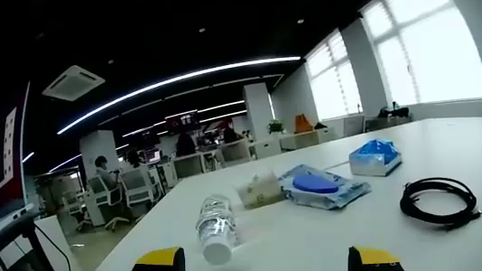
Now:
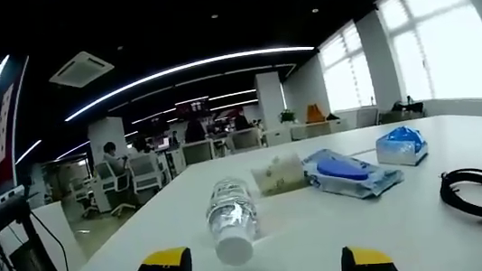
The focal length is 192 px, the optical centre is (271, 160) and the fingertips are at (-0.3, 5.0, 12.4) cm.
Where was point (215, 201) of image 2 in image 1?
[202, 216]
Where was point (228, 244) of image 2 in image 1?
[212, 249]
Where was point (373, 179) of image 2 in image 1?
[340, 192]
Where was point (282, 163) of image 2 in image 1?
[261, 180]
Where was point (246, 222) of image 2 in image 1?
[227, 232]
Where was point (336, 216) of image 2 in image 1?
[304, 225]
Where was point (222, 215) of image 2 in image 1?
[208, 227]
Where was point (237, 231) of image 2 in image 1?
[220, 239]
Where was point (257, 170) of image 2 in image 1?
[239, 187]
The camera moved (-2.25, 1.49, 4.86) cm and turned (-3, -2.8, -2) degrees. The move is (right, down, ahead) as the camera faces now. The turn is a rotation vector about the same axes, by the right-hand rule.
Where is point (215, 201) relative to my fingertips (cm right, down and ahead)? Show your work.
Same point in image 1: (202, 216)
Lens distortion: small
Without the rotation = (202, 216) rotated by (3, 2.8, 2) degrees = (212, 202)
Shift in x = 212 − 215 = -3 px, too small to triangulate
Estimated depth ≈ 21.1 cm
Right of the camera ≈ -6.5 cm
Down from the camera ≈ 4.7 cm
From the fingertips = (right, down, depth) − fingertips = (-6.5, 4.7, 21.1) − (-0.3, 5.0, 12.4) = (-6.2, -0.3, 8.7) cm
Is that point where the fingertips would close? no
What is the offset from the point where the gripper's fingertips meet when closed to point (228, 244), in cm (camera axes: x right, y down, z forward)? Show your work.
Same point in image 1: (212, 249)
Lens distortion: too large to triangulate
Estimated depth ≈ 14.7 cm
Right of the camera ≈ -3.6 cm
Down from the camera ≈ 7.0 cm
From the fingertips = (right, down, depth) − fingertips = (-3.6, 7.0, 14.7) − (-0.3, 5.0, 12.4) = (-3.3, 2.0, 2.3) cm
Is that point where the fingertips would close? no
